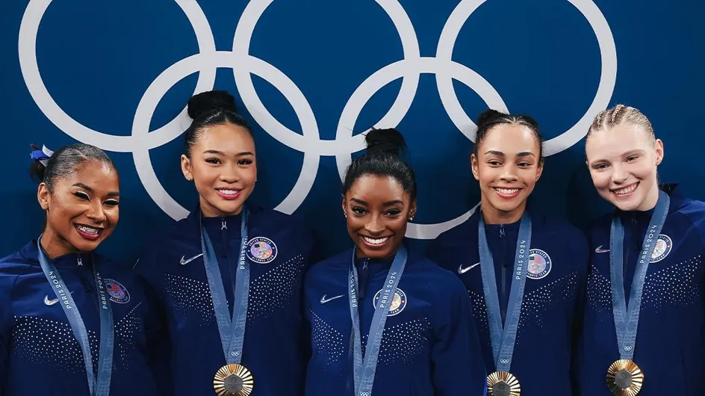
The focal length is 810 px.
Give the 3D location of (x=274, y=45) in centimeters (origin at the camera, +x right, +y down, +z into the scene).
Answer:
(-41, -80, 427)

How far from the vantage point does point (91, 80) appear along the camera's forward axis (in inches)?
169

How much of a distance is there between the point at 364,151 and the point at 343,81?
38 cm

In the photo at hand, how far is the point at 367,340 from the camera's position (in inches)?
136

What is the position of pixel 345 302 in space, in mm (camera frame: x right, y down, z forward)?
(-31, 462, 3590)

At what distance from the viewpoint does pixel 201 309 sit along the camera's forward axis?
12.2 ft

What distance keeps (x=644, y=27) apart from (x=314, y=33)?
174cm

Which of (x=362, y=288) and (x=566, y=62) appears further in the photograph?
(x=566, y=62)

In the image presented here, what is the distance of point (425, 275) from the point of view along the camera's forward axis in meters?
3.55

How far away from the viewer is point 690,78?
427cm

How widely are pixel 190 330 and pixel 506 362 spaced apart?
1.44 meters

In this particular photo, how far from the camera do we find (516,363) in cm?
366

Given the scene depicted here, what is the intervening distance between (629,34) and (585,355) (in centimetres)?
172

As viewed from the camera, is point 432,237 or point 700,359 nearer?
point 700,359

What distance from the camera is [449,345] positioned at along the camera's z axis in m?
3.44

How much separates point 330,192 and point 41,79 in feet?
5.39

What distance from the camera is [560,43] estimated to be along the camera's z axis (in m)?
4.26

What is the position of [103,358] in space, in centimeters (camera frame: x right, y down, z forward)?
(-105, 68, 342)

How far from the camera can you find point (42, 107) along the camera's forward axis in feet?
14.1

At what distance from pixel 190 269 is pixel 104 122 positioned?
3.47ft
